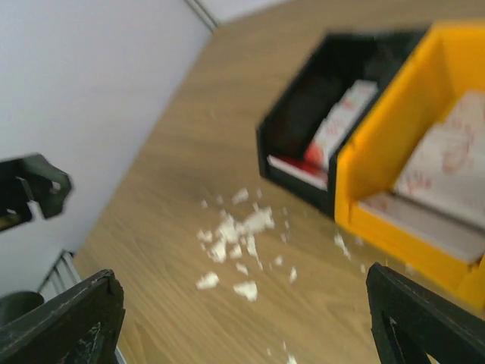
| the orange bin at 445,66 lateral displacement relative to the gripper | Right by 0.17 m. |
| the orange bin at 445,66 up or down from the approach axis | Up. |
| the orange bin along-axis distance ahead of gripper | 0.20 m. |
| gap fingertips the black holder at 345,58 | 0.32 m. |
